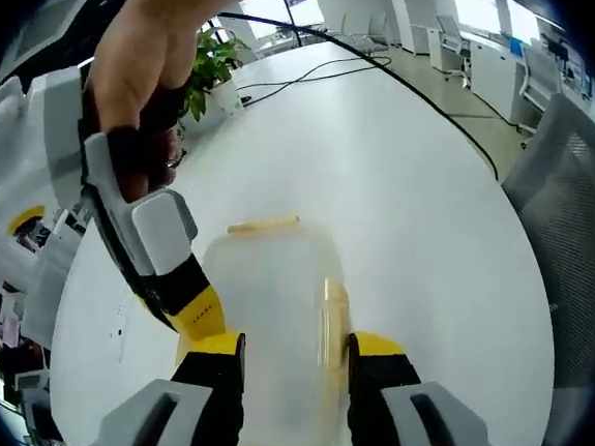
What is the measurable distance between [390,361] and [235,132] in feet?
1.74

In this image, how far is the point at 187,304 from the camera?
0.09 meters

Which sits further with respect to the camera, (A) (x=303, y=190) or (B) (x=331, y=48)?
(B) (x=331, y=48)

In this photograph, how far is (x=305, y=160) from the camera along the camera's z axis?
32.7cm

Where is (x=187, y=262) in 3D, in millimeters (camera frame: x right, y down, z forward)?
(-50, 17, 89)

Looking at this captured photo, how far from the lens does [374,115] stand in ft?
1.18

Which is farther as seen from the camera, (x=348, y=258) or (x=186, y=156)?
(x=186, y=156)

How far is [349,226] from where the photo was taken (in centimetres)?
23.5

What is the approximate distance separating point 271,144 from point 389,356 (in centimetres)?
38.7

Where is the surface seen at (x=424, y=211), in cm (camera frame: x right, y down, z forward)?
(14.2, -1.4, 21.5)

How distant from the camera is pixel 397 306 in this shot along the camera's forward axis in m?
0.17

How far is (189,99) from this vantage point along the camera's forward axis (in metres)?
0.43

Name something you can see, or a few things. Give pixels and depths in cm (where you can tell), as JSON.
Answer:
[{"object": "clear plastic food container", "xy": [276, 329]}, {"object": "broad white table", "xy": [425, 215], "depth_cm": 21.2}, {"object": "potted green plant", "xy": [213, 65], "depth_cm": 42.6}, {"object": "yellow latch", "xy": [334, 318]}]

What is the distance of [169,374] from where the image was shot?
18.2cm

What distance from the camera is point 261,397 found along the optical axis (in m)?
0.15

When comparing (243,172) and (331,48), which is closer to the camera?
(243,172)

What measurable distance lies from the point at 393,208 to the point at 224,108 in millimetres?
522

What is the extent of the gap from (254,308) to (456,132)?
403mm
